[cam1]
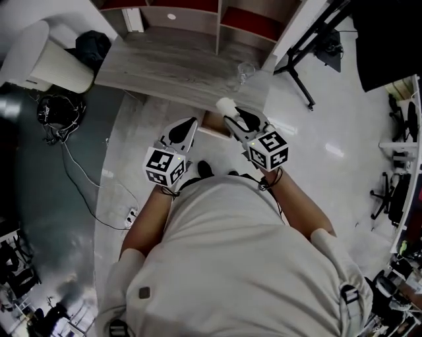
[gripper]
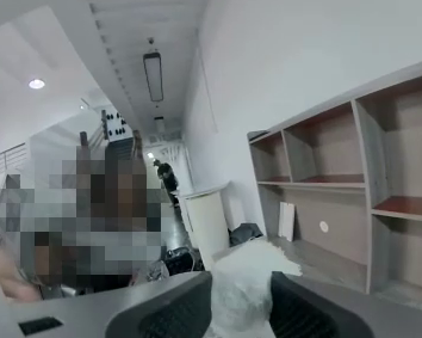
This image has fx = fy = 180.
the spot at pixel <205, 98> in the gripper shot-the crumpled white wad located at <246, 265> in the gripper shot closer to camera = The crumpled white wad located at <246, 265> in the gripper shot.
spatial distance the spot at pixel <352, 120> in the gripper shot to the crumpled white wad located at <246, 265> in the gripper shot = 61 centimeters.
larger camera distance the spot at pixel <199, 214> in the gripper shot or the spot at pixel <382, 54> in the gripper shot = The spot at pixel <199, 214> in the gripper shot.
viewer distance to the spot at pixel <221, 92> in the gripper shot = 167 centimeters.
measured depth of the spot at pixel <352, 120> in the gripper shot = 46 centimeters.
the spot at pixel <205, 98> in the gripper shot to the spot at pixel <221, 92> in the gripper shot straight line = 63 centimeters.
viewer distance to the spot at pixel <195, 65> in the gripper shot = 250 centimeters.
